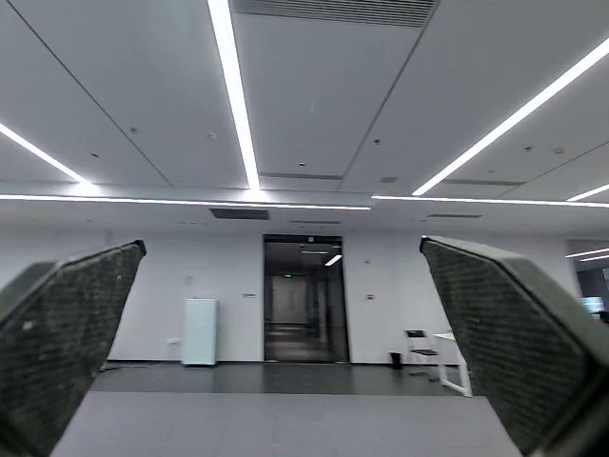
Seen from the camera, the spot at pixel [579, 407] lies at a depth of 0.059 m.
Between the spot at pixel [425, 41] and the spot at pixel [68, 305], the greater distance from the camera belongs to the spot at pixel [425, 41].
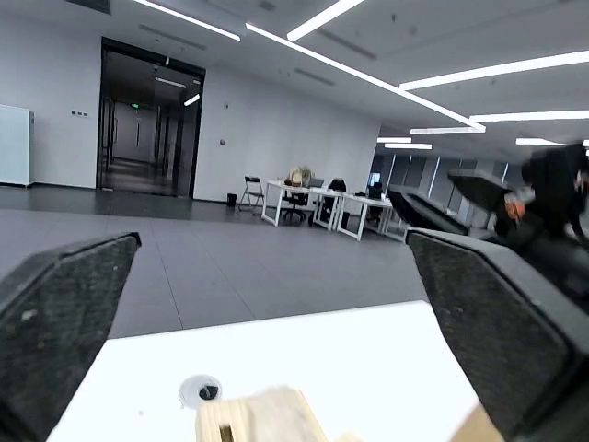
Seen from the camera, the spot at pixel [328, 395] lies at a depth of 0.430 m.
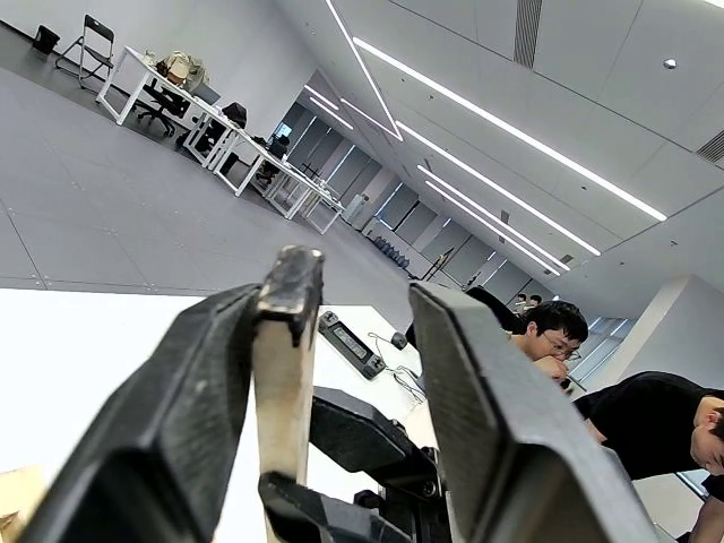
Seen from the camera, the spot at pixel [39, 479] lies at a depth of 0.228 m.
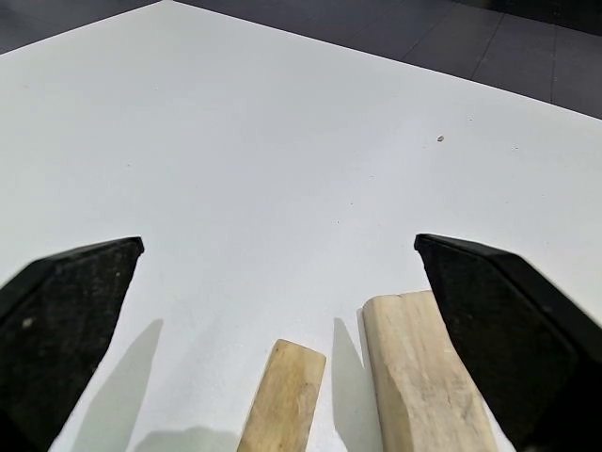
Seen from the camera, the spot at pixel [383, 278] lies at a depth of 0.170 m.
